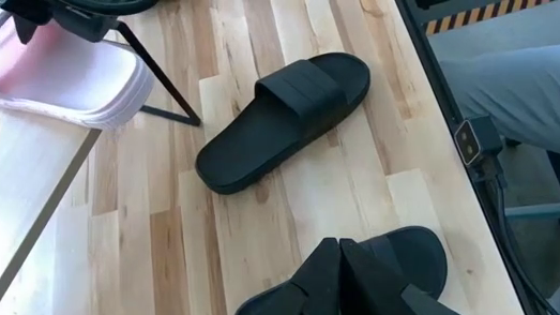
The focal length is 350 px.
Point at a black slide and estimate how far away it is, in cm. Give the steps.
Pixel: (311, 94)
Opposite edges: (198, 172), (359, 59)
Span in the image = √((359 − 198)² + (172 − 59)²) = 197 px
True span ≈ 25.6 cm
Distance from the camera = focal length × true span / span in the image = 350 × 25.6 / 197 = 45.5 cm
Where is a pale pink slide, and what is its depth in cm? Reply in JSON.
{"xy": [67, 78], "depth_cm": 31.5}
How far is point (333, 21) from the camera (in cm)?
52.8
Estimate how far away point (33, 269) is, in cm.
45.3
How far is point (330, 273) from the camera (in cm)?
7.8
